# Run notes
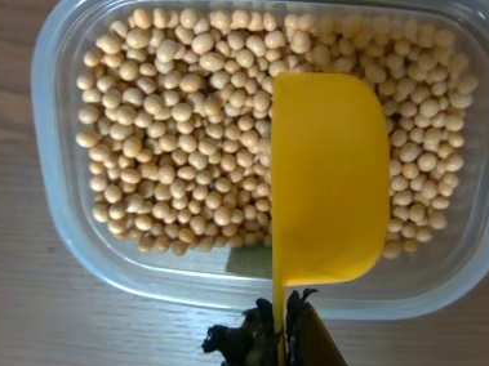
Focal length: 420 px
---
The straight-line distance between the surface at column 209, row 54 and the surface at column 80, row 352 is twenty-two centimetres.
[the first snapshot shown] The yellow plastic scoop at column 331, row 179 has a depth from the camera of ten centimetres.
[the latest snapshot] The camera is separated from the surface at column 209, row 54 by fifteen centimetres.
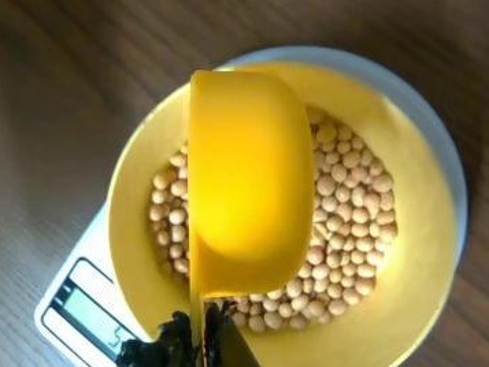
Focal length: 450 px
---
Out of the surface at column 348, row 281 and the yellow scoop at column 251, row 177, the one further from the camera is the surface at column 348, row 281.
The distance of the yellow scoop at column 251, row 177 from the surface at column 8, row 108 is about twenty-one centimetres.
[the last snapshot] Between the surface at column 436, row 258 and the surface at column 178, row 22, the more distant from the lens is the surface at column 178, row 22.
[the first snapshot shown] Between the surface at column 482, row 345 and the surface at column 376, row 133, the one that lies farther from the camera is the surface at column 482, row 345.
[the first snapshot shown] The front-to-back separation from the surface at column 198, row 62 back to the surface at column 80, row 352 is twelve centimetres.
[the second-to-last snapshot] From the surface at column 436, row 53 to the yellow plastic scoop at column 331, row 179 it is seven centimetres.
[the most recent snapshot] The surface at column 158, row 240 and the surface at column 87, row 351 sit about eleven centimetres from each other.
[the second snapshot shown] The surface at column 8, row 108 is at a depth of twenty-five centimetres.
